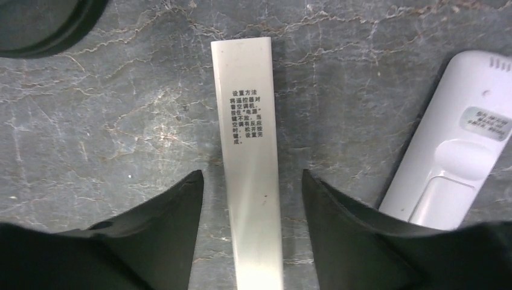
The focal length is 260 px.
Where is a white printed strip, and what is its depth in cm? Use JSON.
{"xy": [242, 55], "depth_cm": 12.4}
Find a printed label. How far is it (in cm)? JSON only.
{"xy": [482, 122], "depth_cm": 13.4}
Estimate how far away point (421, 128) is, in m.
0.151
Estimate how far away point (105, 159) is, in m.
0.164
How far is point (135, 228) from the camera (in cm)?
7.0
